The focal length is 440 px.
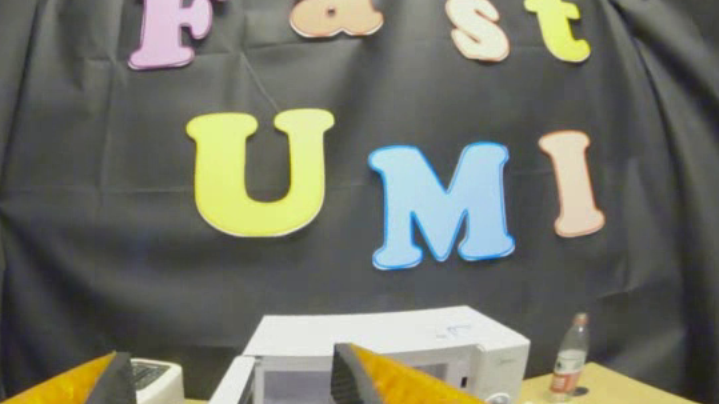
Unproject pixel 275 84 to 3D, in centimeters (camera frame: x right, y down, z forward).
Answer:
(-20.4, -33.7, 102.5)

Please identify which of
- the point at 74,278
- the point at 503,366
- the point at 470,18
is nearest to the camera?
the point at 503,366

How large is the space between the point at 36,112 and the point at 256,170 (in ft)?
2.100

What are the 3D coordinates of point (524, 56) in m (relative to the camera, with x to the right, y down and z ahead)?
(0.535, -0.465, 1.169)

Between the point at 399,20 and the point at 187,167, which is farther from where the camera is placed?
the point at 399,20

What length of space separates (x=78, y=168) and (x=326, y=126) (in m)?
0.631

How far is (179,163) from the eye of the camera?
3.070 feet

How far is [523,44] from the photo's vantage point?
1180mm

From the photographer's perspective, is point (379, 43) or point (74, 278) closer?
point (74, 278)

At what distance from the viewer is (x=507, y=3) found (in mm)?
1214

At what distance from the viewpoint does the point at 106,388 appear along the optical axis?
0.336 feet

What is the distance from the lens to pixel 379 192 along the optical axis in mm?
1011

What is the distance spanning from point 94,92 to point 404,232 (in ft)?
2.945

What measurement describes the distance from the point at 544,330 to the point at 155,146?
44.43 inches

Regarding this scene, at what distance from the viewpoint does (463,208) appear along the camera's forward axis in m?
1.034

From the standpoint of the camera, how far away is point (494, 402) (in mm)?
585

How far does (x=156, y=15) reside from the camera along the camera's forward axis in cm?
102.6

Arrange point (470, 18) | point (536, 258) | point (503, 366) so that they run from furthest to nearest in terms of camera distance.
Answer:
point (470, 18), point (536, 258), point (503, 366)

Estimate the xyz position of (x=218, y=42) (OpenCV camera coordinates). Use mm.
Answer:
(-363, -493, 1029)

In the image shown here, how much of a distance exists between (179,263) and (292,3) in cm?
86.8

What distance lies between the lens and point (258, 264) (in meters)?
0.931

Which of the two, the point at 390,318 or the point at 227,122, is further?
the point at 227,122

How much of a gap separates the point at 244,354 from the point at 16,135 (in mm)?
899
